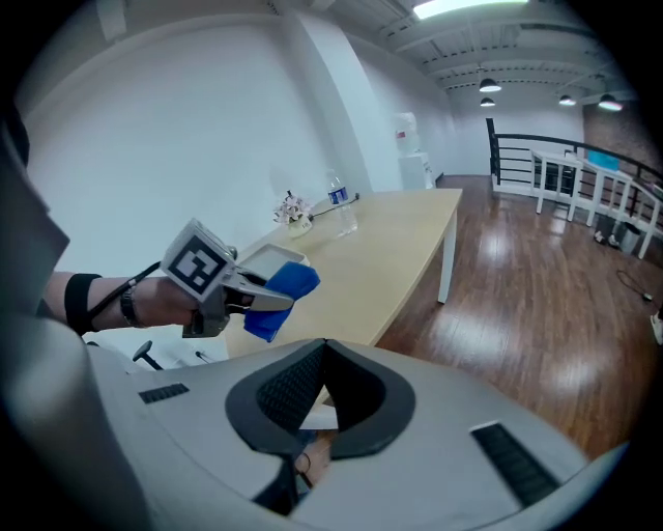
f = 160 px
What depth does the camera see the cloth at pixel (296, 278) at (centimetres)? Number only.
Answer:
26.4
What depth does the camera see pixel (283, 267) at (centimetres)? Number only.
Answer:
27.9
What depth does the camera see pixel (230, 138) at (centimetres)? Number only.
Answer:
75.7
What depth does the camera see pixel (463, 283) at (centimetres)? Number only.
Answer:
121.3
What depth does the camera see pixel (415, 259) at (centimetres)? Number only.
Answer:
34.5
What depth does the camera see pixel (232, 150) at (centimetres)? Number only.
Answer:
79.4
